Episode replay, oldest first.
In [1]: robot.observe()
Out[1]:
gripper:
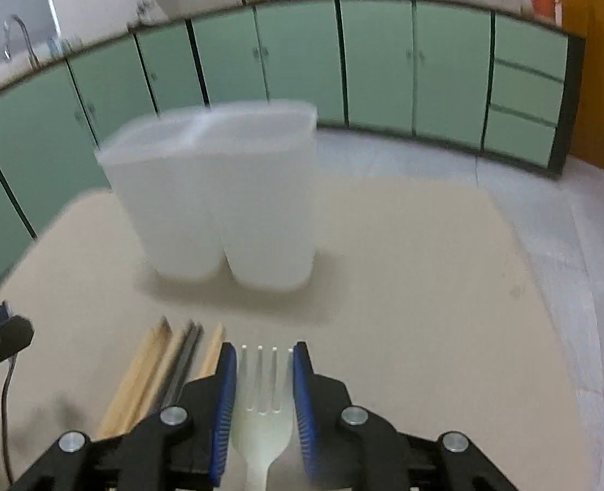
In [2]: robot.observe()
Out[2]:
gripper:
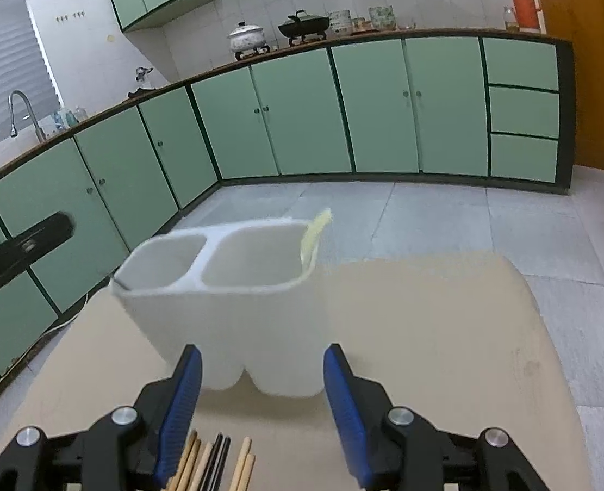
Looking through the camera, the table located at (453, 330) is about one foot away.
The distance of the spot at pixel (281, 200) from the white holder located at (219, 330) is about five feet.
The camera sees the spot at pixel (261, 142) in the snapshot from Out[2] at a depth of six feet.
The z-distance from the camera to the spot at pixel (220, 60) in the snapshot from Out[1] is six feet.
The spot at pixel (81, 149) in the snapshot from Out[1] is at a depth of four feet.
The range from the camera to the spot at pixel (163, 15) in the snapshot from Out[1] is six feet.
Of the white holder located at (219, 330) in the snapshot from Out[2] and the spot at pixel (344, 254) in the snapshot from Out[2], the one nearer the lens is the white holder located at (219, 330) in the snapshot from Out[2].
